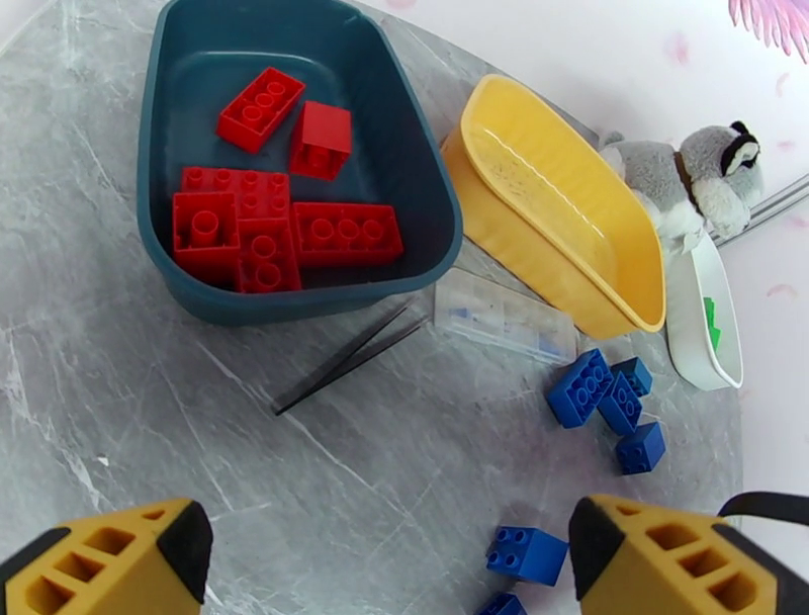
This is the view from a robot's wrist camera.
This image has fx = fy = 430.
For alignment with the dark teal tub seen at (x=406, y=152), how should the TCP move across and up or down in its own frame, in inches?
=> 0.3 in right, then 2.4 in up
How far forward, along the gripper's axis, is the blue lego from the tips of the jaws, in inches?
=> approx. 2.6 in
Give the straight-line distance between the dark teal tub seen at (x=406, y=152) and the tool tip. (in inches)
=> approx. 8.6 in
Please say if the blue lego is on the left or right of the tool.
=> right
